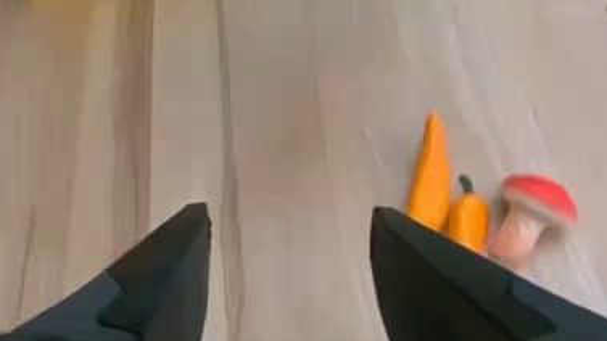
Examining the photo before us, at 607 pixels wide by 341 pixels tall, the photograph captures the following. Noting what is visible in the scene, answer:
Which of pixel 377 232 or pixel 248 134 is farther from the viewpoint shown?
pixel 248 134

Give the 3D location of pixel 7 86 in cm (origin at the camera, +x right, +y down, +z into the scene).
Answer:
(-19.4, -5.5, 31.9)

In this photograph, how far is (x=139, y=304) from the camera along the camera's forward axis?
64 mm

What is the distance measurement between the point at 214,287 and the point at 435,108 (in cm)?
13.3

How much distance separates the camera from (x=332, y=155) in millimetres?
255

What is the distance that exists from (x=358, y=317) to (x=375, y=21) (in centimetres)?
15.3

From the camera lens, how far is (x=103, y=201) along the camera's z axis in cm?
26.9

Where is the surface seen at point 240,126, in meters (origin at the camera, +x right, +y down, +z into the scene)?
(-0.033, -0.023, 0.271)

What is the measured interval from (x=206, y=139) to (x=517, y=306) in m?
0.219

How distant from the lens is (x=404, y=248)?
90 mm

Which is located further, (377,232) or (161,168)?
(161,168)

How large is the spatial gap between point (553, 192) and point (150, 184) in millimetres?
183

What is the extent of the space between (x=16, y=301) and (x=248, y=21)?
0.644 ft

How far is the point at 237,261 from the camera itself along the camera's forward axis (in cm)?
24.2

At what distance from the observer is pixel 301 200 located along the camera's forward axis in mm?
248

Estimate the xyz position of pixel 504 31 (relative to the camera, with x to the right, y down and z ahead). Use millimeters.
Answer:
(98, -69, 264)

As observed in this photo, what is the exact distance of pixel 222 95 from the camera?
0.282 m

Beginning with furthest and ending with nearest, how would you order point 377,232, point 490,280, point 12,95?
point 12,95
point 377,232
point 490,280

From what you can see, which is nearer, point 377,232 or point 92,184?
point 377,232

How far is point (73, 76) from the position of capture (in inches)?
12.21

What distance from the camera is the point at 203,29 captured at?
0.997 feet

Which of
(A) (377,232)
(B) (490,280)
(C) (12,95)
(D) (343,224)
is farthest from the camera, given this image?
(C) (12,95)

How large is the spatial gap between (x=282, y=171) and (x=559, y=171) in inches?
4.72
